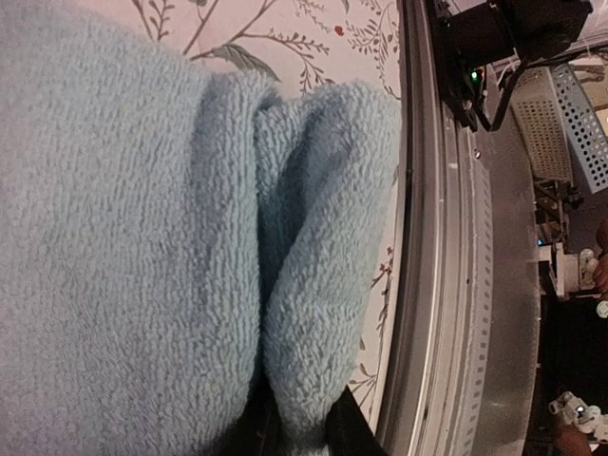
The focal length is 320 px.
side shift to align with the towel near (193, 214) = 27 mm left.
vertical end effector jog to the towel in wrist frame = 56 mm up.
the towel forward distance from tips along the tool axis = 8 mm.
